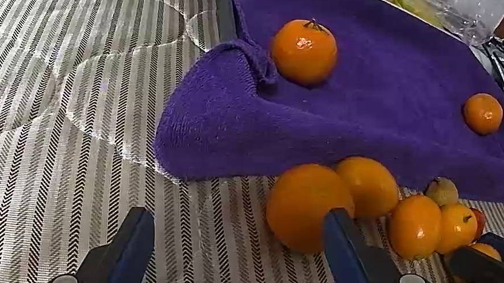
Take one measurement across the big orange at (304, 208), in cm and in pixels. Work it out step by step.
Physical span ≈ 3.9 cm
Edge pixels: (277, 238), (337, 174)
Span in pixels = √((337 − 277)² + (238 − 174)²) = 88 px
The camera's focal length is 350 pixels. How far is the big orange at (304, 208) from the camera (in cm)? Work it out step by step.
Distance = focal length × physical span ÷ span in pixels = 350 × 3.9 ÷ 88 = 15.5 cm
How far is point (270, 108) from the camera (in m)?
0.158
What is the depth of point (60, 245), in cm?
12.1
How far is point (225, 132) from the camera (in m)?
0.156
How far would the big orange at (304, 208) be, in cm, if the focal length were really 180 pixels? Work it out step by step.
Distance = focal length × physical span ÷ span in pixels = 180 × 3.9 ÷ 88 = 8.0 cm
